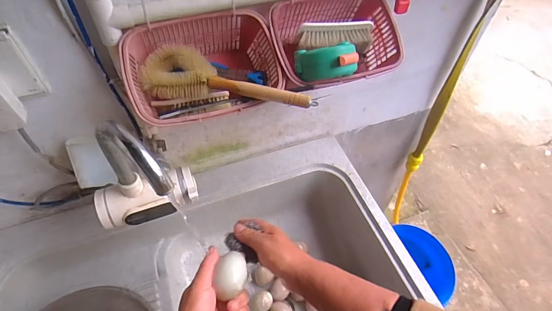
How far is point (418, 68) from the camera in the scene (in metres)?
0.778

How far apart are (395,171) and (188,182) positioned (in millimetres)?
885

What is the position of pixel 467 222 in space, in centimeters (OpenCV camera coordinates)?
(101.6, 35.5, 170.2)

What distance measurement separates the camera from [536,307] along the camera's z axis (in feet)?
4.572

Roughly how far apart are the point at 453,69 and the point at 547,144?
6.566 ft

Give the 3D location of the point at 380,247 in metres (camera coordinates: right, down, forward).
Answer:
(0.219, 0.193, 0.674)

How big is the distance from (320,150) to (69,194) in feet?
1.805

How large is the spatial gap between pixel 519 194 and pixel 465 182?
0.303 m

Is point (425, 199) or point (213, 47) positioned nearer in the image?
point (213, 47)

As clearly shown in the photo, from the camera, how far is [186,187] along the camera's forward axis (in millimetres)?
513

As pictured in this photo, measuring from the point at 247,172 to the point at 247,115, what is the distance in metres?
0.142

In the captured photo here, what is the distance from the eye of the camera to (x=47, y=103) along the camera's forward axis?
0.498m

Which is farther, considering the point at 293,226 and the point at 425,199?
the point at 425,199

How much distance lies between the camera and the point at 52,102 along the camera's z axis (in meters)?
0.501

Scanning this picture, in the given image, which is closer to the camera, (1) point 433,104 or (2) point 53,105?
(2) point 53,105

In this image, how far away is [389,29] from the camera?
544 mm

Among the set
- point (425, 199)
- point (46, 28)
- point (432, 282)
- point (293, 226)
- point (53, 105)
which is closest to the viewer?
point (46, 28)

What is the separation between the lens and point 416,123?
3.195ft

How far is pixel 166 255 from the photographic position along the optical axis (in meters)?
0.729

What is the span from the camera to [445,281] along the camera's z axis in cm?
97.8

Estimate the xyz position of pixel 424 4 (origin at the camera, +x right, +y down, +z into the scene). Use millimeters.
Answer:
(301, -307, 652)

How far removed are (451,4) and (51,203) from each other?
913mm

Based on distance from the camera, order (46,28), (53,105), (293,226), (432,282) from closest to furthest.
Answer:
1. (46,28)
2. (53,105)
3. (293,226)
4. (432,282)
